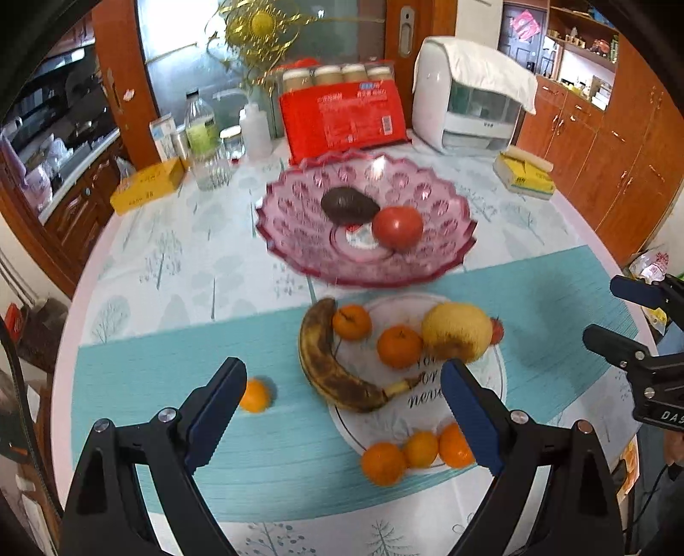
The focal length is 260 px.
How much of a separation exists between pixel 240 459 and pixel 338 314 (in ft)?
0.59

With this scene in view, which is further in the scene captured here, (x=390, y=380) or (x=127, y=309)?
(x=127, y=309)

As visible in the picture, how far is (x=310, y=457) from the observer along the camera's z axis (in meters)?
0.21

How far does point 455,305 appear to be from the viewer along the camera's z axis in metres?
0.23

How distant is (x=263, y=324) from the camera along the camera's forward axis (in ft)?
0.95

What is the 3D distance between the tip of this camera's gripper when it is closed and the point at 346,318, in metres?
0.13

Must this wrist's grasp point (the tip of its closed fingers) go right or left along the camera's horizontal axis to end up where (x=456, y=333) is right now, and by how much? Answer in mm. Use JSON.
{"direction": "right", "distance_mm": 104}

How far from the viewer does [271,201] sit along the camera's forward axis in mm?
325

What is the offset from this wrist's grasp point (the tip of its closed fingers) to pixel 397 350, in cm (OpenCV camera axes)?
(5.4, 2.2, 10.7)

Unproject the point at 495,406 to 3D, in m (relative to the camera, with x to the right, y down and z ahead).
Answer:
(0.053, 0.040, 0.073)

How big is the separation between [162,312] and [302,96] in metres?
0.43

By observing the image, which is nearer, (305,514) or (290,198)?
(305,514)

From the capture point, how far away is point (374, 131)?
485 mm

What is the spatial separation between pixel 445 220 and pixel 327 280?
0.20 meters

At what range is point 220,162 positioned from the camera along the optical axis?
437 millimetres

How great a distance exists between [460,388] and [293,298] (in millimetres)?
245

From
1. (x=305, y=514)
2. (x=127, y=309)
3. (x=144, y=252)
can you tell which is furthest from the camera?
(x=144, y=252)

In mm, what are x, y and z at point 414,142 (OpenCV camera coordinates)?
(184, -368, 566)

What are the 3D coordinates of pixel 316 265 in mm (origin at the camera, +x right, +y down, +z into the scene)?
(-26, -27, 289)

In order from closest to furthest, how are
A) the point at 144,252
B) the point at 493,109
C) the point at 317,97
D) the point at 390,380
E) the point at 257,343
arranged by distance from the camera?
1. the point at 390,380
2. the point at 257,343
3. the point at 144,252
4. the point at 317,97
5. the point at 493,109

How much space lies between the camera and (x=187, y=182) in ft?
1.60

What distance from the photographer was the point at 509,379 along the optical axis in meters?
0.24

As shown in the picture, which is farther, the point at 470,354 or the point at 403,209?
the point at 403,209

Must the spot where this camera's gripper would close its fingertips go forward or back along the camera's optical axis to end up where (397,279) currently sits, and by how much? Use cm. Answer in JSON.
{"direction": "forward", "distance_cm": 11.0}

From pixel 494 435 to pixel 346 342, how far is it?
22.0cm

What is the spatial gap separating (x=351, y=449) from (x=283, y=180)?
0.35m

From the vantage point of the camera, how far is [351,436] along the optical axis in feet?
0.72
